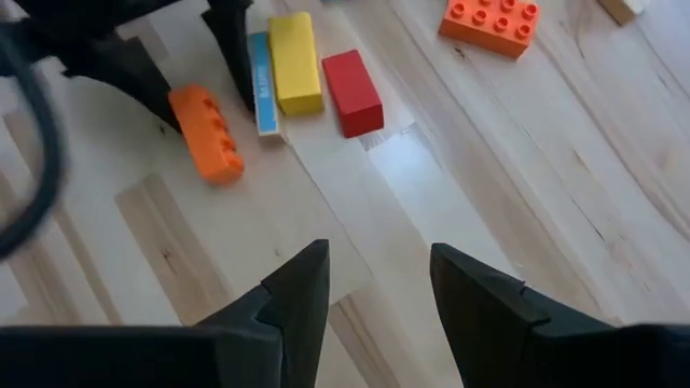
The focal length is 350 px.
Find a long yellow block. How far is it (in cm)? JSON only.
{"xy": [291, 32], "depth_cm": 23.8}
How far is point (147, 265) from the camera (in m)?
0.25
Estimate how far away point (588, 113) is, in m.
0.26
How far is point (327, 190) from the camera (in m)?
0.26
